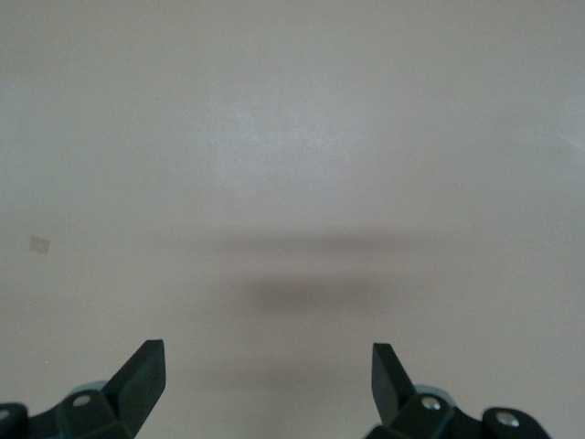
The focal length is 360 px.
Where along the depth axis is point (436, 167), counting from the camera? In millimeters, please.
544mm

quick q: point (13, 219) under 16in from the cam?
no

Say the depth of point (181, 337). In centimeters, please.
56.9cm

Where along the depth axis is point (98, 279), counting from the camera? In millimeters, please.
557mm

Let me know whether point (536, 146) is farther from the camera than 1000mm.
no

